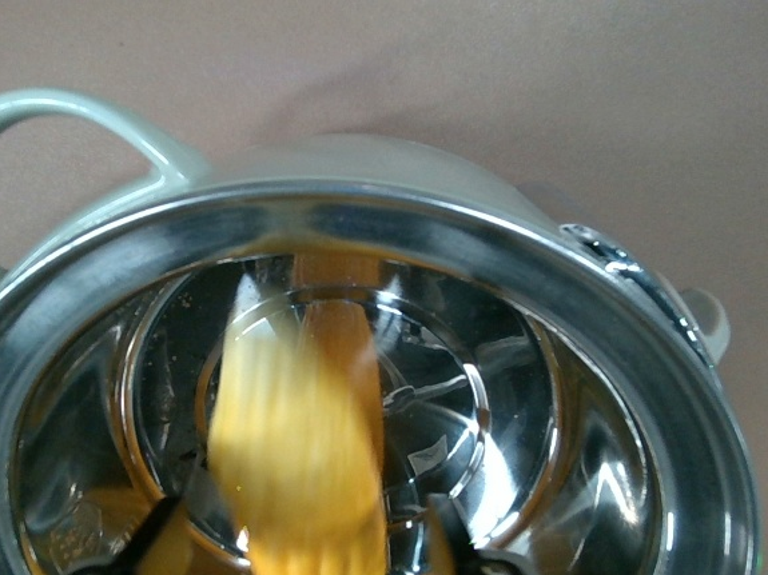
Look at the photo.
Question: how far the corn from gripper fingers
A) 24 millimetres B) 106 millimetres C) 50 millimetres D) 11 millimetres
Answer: A

